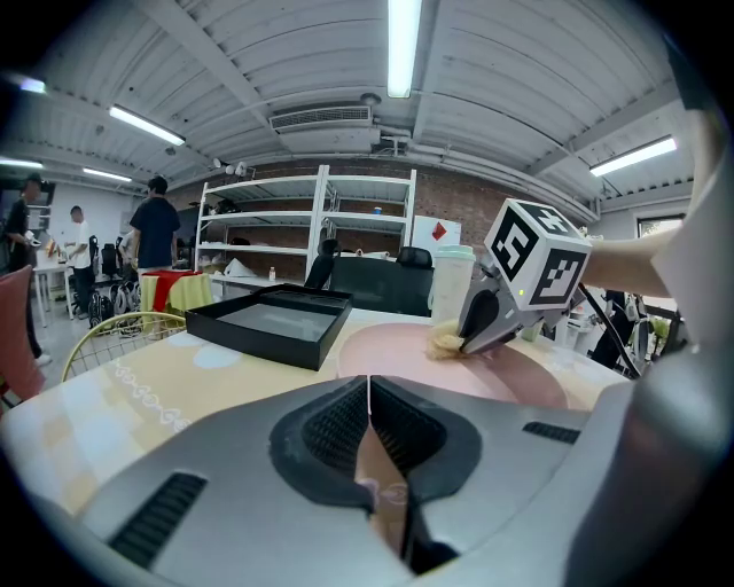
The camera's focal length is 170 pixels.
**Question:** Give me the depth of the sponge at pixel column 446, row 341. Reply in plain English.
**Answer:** The depth of the sponge at pixel column 446, row 341 is 0.22 m.

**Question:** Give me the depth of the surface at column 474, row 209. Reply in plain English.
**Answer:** The depth of the surface at column 474, row 209 is 2.16 m.

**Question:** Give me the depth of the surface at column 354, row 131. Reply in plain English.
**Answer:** The depth of the surface at column 354, row 131 is 1.65 m.

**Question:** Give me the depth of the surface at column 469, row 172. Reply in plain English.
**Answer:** The depth of the surface at column 469, row 172 is 1.94 m.

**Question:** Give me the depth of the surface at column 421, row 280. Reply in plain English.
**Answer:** The depth of the surface at column 421, row 280 is 1.48 m.

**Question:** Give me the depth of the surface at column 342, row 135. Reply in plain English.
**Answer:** The depth of the surface at column 342, row 135 is 1.75 m.

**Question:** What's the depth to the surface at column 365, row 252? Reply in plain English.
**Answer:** The surface at column 365, row 252 is at a depth of 2.36 m.

